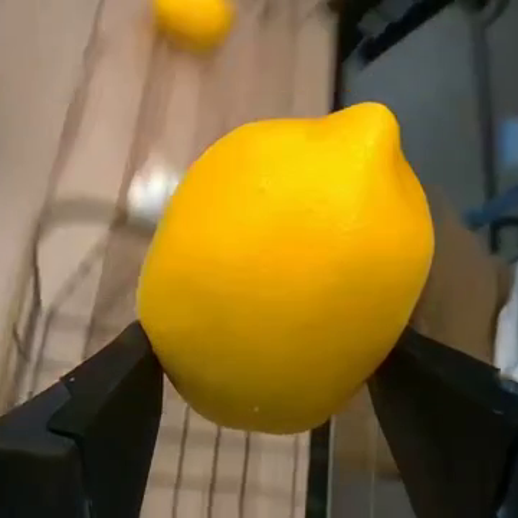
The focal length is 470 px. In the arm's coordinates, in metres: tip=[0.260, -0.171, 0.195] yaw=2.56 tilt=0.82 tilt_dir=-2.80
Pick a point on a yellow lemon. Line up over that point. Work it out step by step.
Yellow lemon: at (285, 266)
Spot straight below the gripper: (259, 344)
Gap right in the picture ≈ -0.020 m (as if seen from straight overhead; perspective puts the point's pixel right of the landing spot)
Gap up in the picture ≈ 0.008 m
Picture right, in the arm's axes = (cos(yaw), sin(yaw)) = (cos(2.56), sin(2.56)) = (-0.836, 0.549)
Picture up, in the arm's axes = (-sin(yaw), cos(yaw)) = (-0.549, -0.836)
Move = gap right * picture right + gap up * picture up = -0.020 * (-0.836, 0.549) + 0.008 * (-0.549, -0.836) = (0.012, -0.018) m
Goal = tip + move = (0.260, -0.171) + (0.012, -0.018) = (0.272, -0.189) m
Distance to move = sqrt(0.012^2 + (-0.018)^2) = 0.022 m
Already lined up (within 0.02 m)? 0.022 >= 0.02, so no
